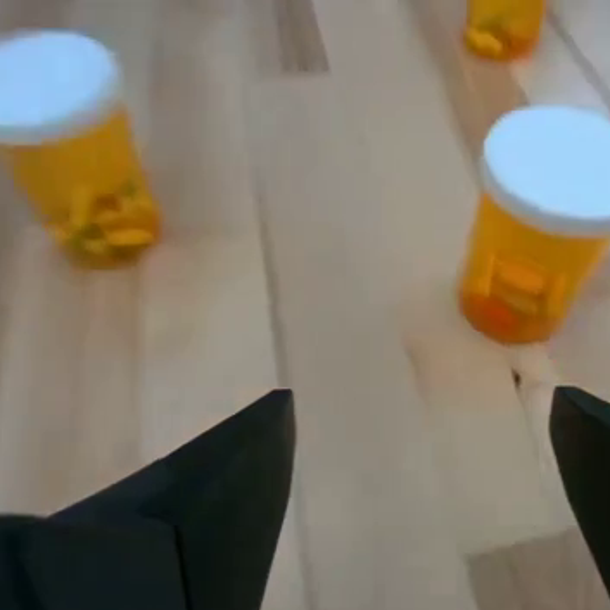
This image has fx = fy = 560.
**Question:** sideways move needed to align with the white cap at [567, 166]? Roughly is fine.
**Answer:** Right: 4 centimeters

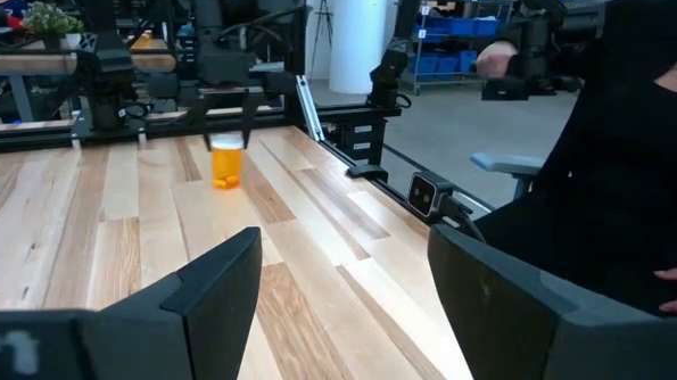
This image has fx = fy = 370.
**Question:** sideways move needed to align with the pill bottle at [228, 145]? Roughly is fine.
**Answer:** Left: 13 centimeters

